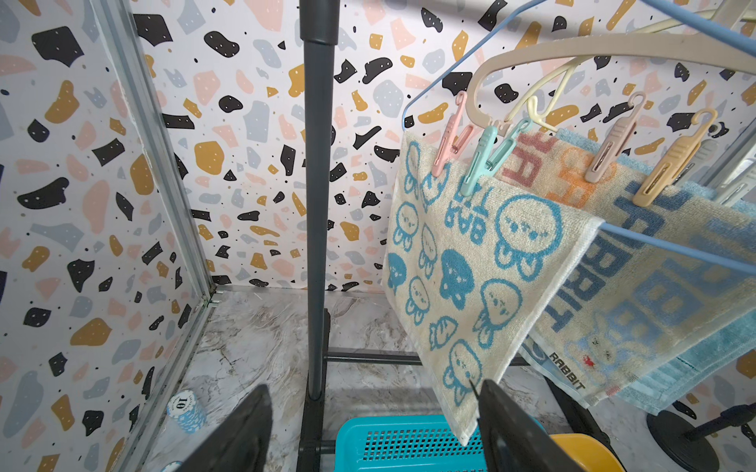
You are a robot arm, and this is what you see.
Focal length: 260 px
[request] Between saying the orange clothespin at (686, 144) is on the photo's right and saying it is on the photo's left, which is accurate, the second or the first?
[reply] The first.
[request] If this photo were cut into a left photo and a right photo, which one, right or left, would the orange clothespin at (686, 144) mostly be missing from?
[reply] Left.
